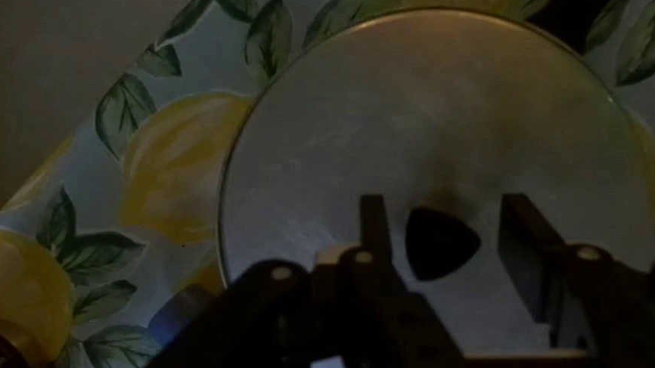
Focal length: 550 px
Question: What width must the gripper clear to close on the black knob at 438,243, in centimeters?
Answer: It's about 2.3 centimeters across.

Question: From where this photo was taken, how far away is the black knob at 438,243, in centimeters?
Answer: The black knob at 438,243 sits about 17.6 centimeters away.

